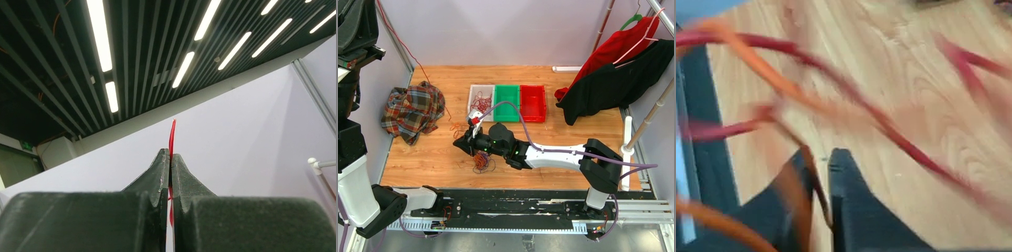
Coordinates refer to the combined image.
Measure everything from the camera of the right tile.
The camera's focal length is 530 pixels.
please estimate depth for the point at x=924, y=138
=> about 392 mm
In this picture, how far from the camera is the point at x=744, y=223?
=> about 93 mm
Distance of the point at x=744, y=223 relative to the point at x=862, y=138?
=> about 316 mm
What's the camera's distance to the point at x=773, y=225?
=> about 91 mm
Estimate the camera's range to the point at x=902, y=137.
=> about 393 mm
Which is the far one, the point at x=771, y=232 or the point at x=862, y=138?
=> the point at x=862, y=138
